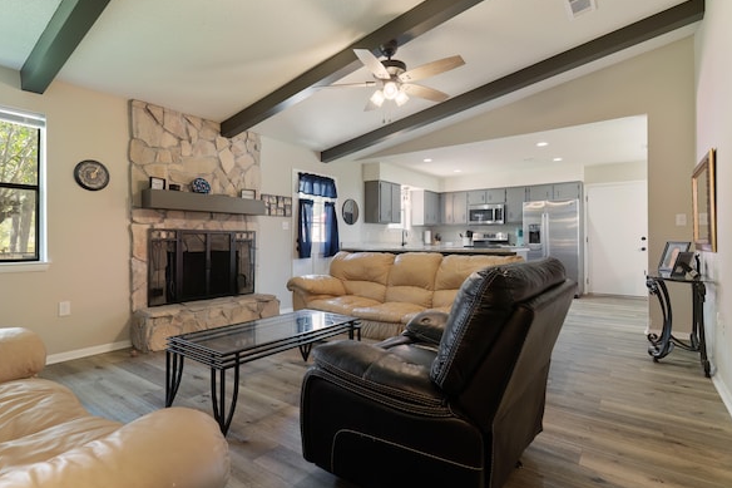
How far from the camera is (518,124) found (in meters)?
5.16

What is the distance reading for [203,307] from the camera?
399cm

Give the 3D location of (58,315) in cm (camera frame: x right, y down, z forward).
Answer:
(-280, 65, 335)

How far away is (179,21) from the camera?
2766mm

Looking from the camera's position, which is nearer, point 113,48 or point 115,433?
point 115,433

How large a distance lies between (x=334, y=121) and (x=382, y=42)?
1.86m

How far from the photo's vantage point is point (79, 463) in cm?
66

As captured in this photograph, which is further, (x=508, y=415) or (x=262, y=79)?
(x=262, y=79)

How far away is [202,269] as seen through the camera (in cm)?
439

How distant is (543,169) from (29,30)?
302 inches

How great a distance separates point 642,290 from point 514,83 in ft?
15.7

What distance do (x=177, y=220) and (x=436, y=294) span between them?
2.95m

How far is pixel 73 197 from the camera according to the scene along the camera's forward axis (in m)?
3.41

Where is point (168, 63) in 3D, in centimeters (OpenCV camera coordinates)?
(-175, -160, 326)

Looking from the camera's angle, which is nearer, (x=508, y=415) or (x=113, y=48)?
(x=508, y=415)

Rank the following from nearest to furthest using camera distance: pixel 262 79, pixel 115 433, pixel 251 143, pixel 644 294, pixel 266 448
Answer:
pixel 115 433 → pixel 266 448 → pixel 262 79 → pixel 251 143 → pixel 644 294

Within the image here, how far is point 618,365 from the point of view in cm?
337

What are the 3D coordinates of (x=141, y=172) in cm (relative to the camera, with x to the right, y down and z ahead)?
(-236, -75, 386)

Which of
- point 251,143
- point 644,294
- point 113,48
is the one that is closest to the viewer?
point 113,48

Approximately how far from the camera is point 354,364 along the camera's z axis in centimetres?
159

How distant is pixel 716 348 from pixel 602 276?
4.47 m

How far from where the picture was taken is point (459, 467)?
1.34m

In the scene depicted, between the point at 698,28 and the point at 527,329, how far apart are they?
4.48 m
